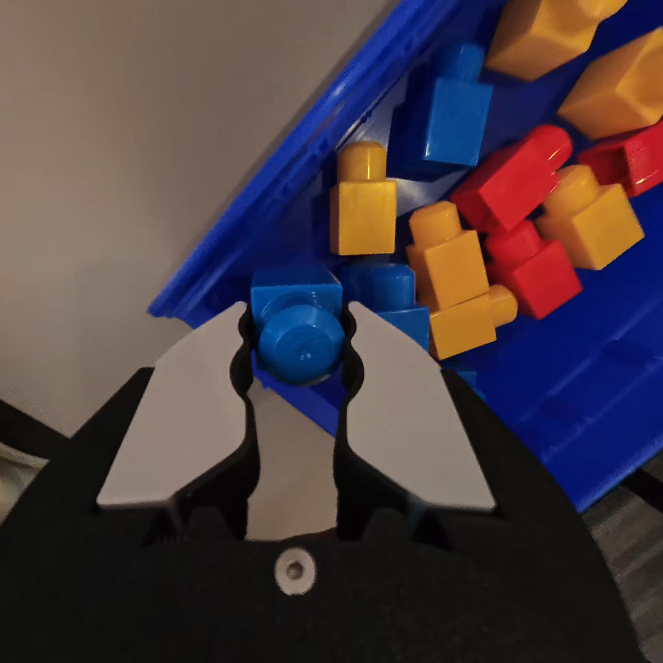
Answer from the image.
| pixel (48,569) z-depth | 4.8 cm |
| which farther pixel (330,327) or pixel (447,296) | pixel (447,296) |
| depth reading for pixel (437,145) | 18.4 cm |
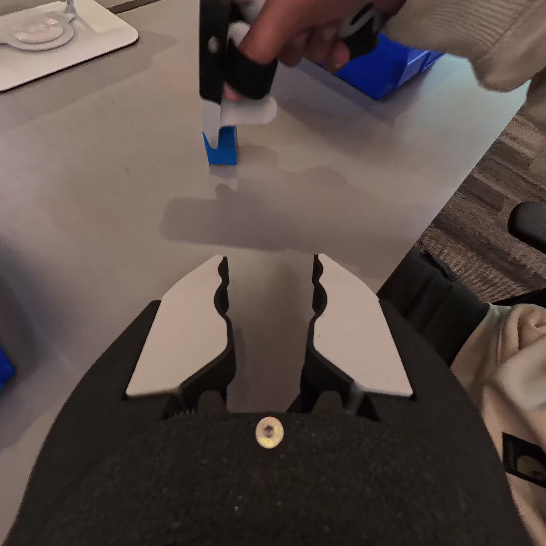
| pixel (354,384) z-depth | 6.2 cm |
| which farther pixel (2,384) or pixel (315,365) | pixel (2,384) |
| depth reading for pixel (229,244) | 22.1 cm |
